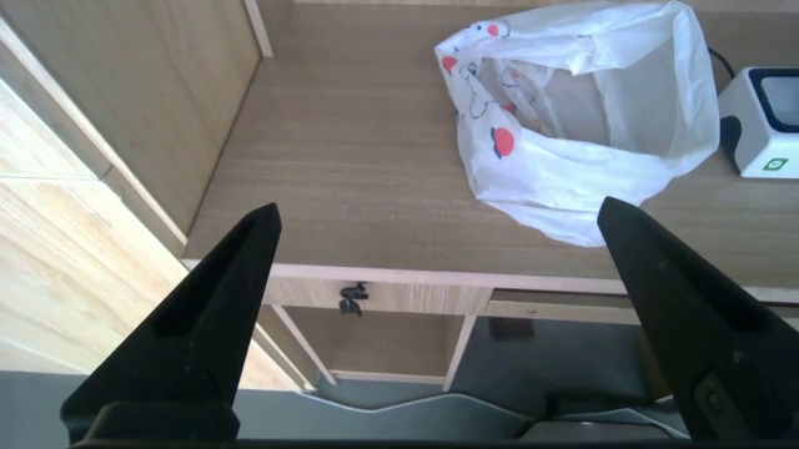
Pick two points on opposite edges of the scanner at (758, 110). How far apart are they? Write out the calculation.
True span ~ 12.0 cm
Opposite edges: (758, 67), (758, 176)
Span in the image = 176 - 67 = 109 px
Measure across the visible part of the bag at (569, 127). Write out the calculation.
True span ~ 26.6 cm
Opposite edges: (458, 152), (715, 95)
Span in the image = sqrt((715 - 458)**2 + (152 - 95)**2) = 263 px
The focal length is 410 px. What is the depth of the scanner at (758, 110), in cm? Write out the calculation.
Depth = focal length * true span / span in the image = 410 * 12.0 / 109 = 45.1 cm
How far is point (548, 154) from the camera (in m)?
0.351
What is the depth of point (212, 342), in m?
0.085
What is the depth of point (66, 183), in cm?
31.3
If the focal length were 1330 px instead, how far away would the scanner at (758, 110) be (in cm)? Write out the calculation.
Depth = focal length * true span / span in the image = 1330 * 12.0 / 109 = 146.4 cm
